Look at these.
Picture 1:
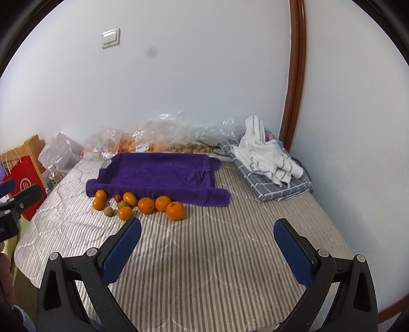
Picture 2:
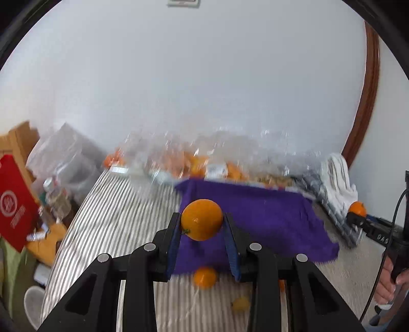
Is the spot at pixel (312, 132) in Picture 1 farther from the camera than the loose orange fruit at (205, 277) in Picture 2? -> Yes.
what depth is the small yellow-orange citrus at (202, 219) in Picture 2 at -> 10.5 centimeters.
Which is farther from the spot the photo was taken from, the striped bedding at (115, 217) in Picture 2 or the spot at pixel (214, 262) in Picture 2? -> The striped bedding at (115, 217) in Picture 2.
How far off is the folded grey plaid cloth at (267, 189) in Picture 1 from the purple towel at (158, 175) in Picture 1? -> 32.4 centimeters.
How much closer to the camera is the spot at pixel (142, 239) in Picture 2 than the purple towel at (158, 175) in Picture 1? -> 22.2 centimeters.
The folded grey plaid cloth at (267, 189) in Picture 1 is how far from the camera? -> 39.9 centimeters.
